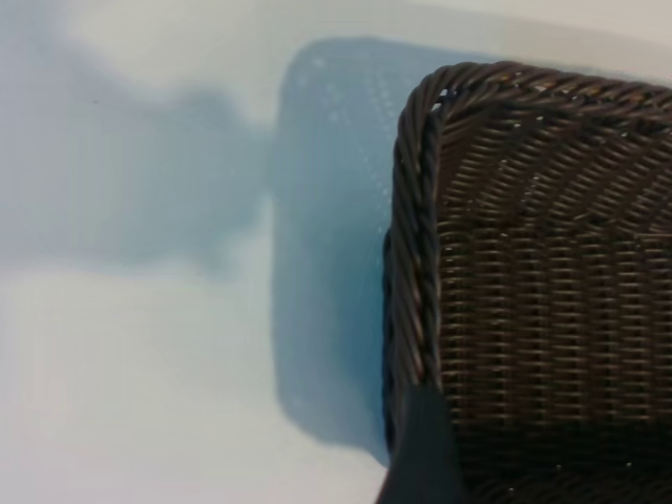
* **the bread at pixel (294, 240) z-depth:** Not in this picture
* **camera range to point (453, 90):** 21 cm
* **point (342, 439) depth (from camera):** 27 cm
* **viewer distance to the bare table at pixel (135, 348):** 25 cm
